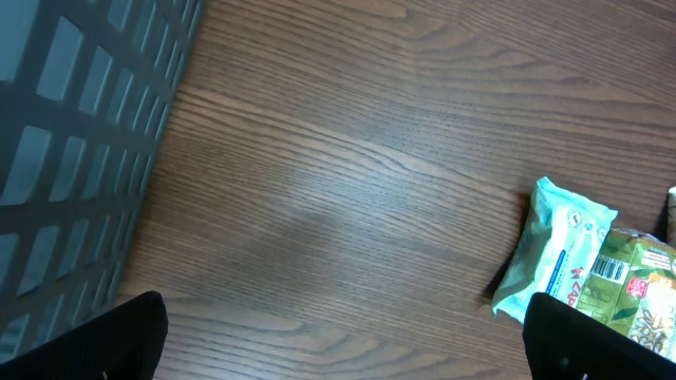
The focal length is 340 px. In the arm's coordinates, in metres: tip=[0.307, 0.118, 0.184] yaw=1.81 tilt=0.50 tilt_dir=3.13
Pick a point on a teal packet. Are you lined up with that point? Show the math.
Teal packet: pixel (568, 221)
Where the gripper would land: (307, 236)
Error right in the picture ≈ 0.213 m
Error up in the picture ≈ 0.016 m
Picture right, in the arm's axes = (cos(yaw), sin(yaw)) = (cos(1.81), sin(1.81)) = (-0.237, 0.972)
Picture up, in the arm's axes = (-sin(yaw), cos(yaw)) = (-0.972, -0.237)
Move = error right × picture right + error up × picture up = 0.213 × (-0.237, 0.972) + 0.016 × (-0.972, -0.237) = (-0.066, 0.203) m
Target = tip + move = (0.307, 0.118) + (-0.066, 0.203) = (0.241, 0.321) m
Length of the move = √((-0.066)² + 0.203²) = 0.213 m
Lined up (within 0.02 m)? 0.213 ≥ 0.02, so no
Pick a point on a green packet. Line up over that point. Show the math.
Green packet: pixel (627, 297)
Where the gripper would land: (307, 236)
Error right in the picture ≈ 0.273 m
Error up in the picture ≈ -0.050 m
Picture right, in the arm's axes = (cos(yaw), sin(yaw)) = (cos(1.81), sin(1.81)) = (-0.237, 0.972)
Picture up, in the arm's axes = (-sin(yaw), cos(yaw)) = (-0.972, -0.237)
Move = error right × picture right + error up × picture up = 0.273 × (-0.237, 0.972) + (-0.050) × (-0.972, -0.237) = (-0.016, 0.277) m
Target = tip + move = (0.307, 0.118) + (-0.016, 0.277) = (0.291, 0.395) m
Length of the move = √((-0.016)² + 0.277²) = 0.277 m
Lined up already (within 0.02 m)? 0.277 ≥ 0.02, so no
